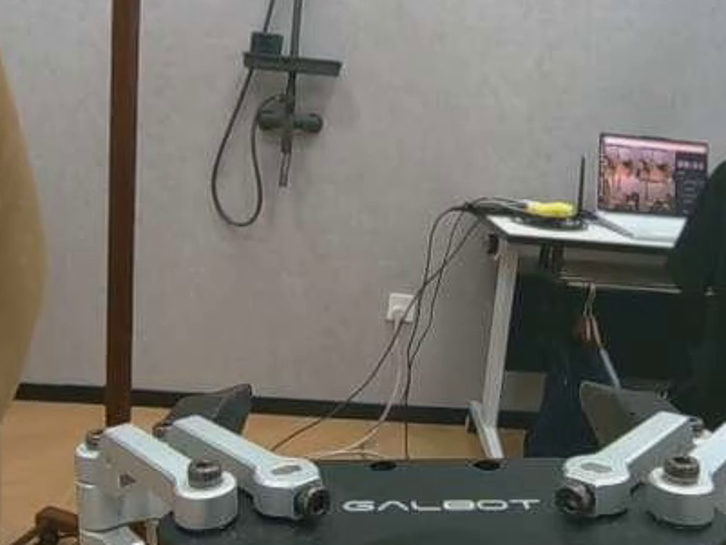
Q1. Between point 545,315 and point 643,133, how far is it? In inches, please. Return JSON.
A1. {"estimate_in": 26.2}

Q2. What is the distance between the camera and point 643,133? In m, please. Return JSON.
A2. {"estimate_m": 2.175}

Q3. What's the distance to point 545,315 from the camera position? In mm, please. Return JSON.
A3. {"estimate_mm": 2067}

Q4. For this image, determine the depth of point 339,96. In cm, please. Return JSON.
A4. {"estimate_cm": 211.2}

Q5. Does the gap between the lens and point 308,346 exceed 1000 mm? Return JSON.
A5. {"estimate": true}

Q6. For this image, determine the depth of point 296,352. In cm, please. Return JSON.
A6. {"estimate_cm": 228.6}

